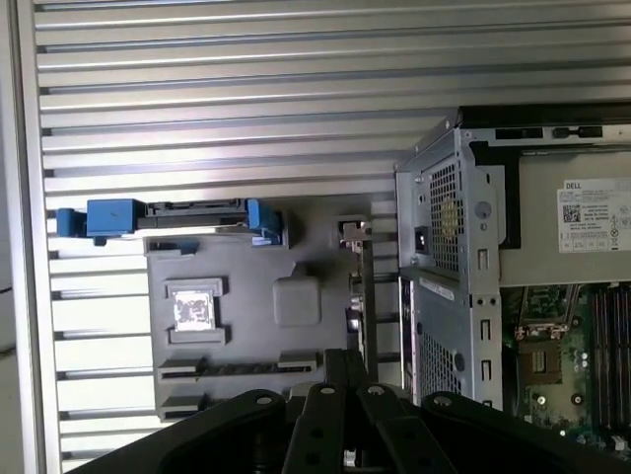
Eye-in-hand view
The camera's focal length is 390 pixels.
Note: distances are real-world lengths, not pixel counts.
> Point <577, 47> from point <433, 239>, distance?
0.256 m
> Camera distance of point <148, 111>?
0.376 m
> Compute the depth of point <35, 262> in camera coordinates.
0.376 m
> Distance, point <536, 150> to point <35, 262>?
0.435 m
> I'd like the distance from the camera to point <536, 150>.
0.220 m
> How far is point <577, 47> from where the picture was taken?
0.377 m
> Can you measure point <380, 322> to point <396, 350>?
0.032 m
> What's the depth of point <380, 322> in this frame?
0.380 m
